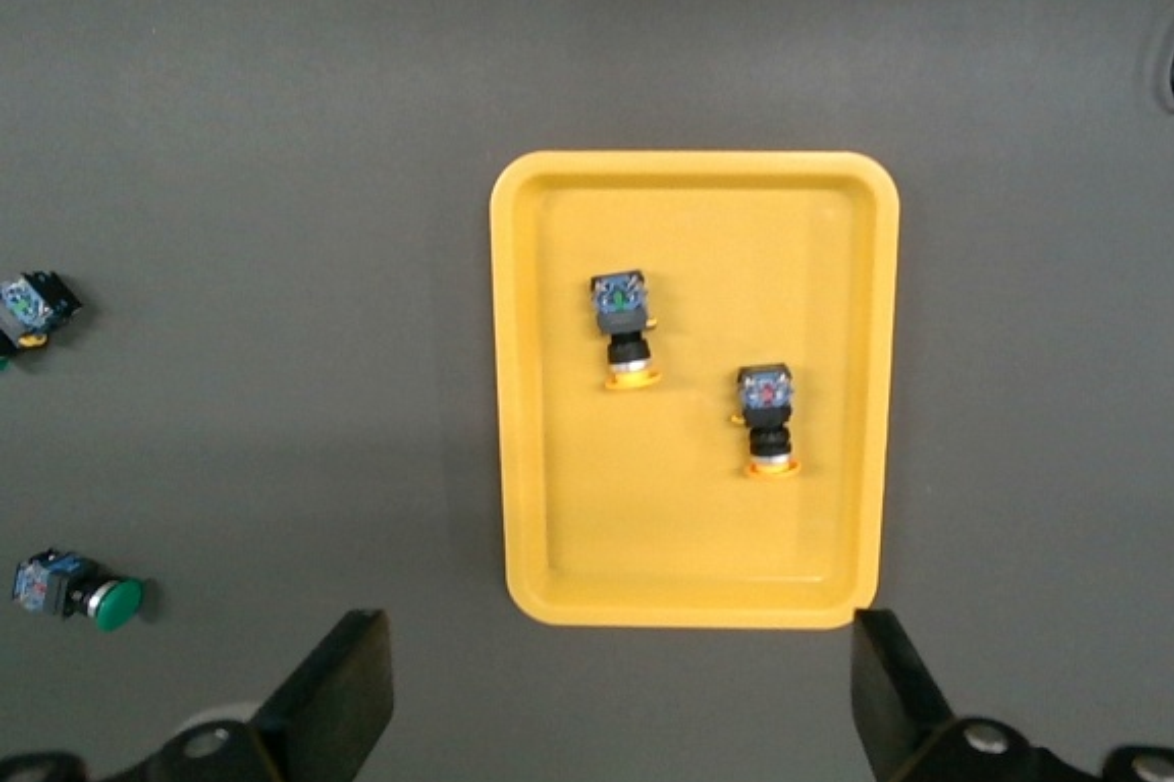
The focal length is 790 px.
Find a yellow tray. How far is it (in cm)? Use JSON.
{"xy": [636, 520], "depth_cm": 58.4}
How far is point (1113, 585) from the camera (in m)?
0.58
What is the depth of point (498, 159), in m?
0.54
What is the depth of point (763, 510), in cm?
57.9
